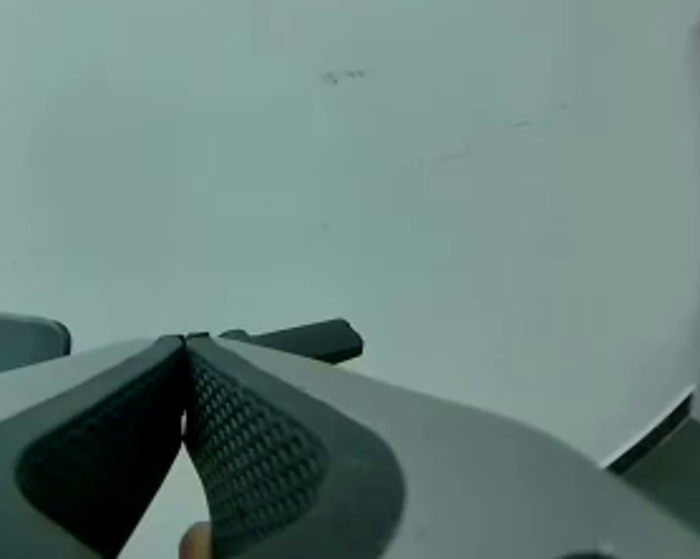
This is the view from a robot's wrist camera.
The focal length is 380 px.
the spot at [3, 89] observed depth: 13 inches
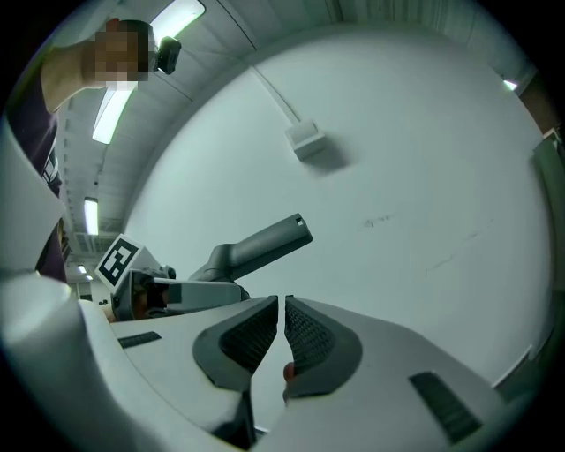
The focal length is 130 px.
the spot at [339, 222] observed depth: 12 inches
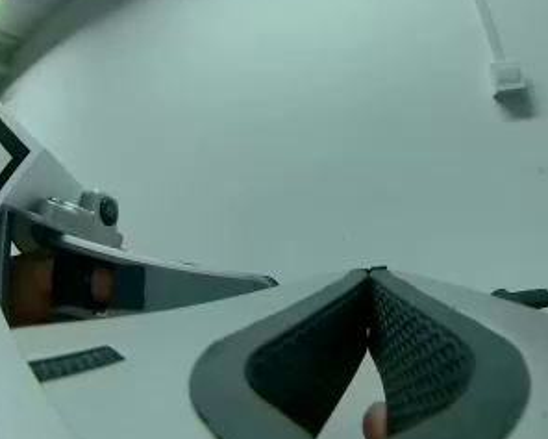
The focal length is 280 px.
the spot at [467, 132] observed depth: 23 inches
